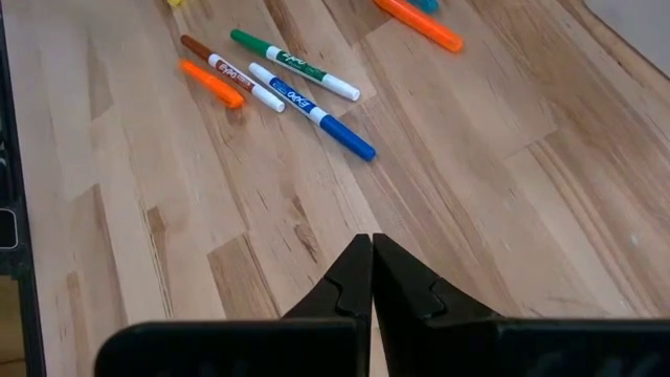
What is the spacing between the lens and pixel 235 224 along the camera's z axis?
261 mm

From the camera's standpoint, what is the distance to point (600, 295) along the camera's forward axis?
181 millimetres

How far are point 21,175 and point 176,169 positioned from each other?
0.675 feet

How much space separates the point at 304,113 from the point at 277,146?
3.3cm

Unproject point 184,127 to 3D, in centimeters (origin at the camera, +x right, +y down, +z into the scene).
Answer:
(-13.8, -5.5, 29.9)

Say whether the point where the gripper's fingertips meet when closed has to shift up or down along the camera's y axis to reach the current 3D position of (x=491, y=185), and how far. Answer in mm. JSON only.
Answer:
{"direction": "up", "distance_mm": 21}

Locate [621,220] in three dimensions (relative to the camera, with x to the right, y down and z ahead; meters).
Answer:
(0.155, 0.017, 0.185)

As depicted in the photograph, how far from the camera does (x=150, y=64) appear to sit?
13.05 inches

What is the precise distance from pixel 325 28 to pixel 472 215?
0.187m

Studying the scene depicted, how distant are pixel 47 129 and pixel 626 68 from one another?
51.0 cm

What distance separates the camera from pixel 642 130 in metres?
0.192

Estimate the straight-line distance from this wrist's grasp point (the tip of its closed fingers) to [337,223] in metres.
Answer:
0.127

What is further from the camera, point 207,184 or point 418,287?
point 207,184

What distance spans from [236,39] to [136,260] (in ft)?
0.680

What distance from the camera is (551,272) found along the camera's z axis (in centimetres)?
19.0

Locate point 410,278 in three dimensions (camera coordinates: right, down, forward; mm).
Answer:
(15, 19, 73)

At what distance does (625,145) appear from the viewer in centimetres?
19.3

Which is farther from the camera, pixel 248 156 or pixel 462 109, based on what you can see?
pixel 248 156

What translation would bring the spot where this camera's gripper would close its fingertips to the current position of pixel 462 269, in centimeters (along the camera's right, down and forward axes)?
(6.3, 3.0, 9.6)

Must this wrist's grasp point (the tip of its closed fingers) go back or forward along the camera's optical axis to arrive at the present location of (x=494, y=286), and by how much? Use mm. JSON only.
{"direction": "forward", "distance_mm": 88}

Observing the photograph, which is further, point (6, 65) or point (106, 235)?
point (6, 65)

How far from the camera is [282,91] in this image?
26.4 centimetres

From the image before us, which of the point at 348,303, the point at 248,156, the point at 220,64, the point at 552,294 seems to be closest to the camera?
the point at 348,303

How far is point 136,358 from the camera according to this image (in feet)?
0.116

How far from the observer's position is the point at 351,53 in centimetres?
26.2

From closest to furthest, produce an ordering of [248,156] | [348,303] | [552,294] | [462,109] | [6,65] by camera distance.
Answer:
[348,303]
[552,294]
[462,109]
[248,156]
[6,65]

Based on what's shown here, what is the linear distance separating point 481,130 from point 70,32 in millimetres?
456
